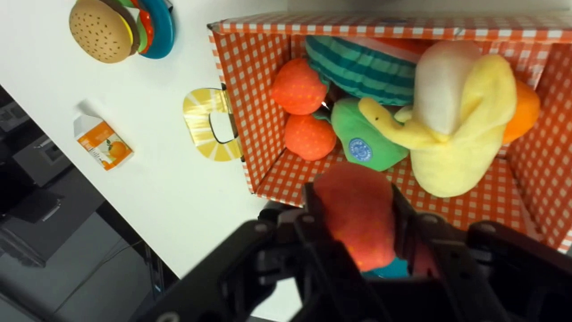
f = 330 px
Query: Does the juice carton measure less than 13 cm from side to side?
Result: Yes.
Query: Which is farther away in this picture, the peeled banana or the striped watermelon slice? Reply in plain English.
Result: The farther one is the striped watermelon slice.
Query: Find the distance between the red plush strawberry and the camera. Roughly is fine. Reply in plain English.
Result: That's 15 cm.
